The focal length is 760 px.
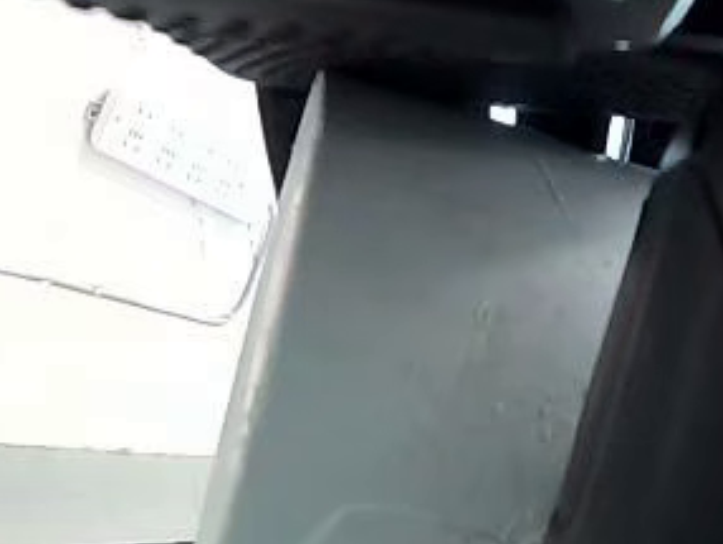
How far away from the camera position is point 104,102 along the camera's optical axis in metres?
0.931

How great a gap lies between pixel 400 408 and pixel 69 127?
0.903 m

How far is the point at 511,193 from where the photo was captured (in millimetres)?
80

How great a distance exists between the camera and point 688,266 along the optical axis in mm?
51

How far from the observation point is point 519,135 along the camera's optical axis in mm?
83

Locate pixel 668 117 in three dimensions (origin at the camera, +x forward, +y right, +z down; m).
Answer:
(0.076, 0.031, -0.016)

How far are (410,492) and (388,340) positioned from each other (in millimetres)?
16

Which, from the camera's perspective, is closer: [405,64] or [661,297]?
[661,297]

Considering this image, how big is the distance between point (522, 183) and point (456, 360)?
0.020 m

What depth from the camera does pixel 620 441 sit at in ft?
0.194

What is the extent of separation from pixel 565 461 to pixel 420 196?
31 millimetres

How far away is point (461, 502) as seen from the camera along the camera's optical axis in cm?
8.0

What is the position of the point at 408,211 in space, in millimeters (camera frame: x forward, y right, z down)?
(80, 5, -6)

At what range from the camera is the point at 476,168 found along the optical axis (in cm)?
8.1

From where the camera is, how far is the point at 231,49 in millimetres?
76

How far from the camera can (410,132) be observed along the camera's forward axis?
8.2 cm

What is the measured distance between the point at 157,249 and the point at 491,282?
3.239 ft

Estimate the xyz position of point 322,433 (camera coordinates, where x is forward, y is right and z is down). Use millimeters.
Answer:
(80, -4, 16)
